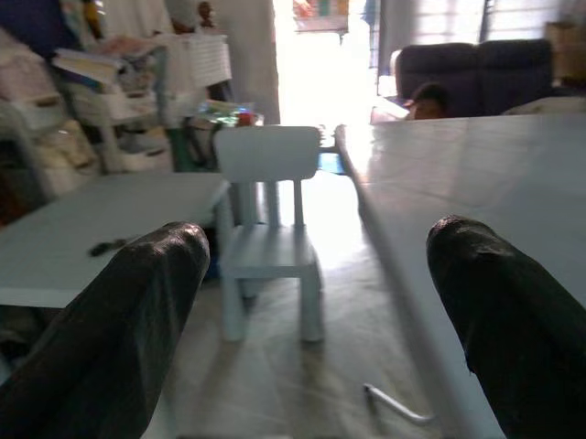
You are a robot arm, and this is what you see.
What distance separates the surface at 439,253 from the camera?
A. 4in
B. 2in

A

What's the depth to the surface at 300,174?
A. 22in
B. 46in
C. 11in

B

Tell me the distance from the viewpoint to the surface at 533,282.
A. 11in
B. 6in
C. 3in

C

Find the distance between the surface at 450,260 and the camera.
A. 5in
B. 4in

B

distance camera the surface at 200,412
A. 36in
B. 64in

A

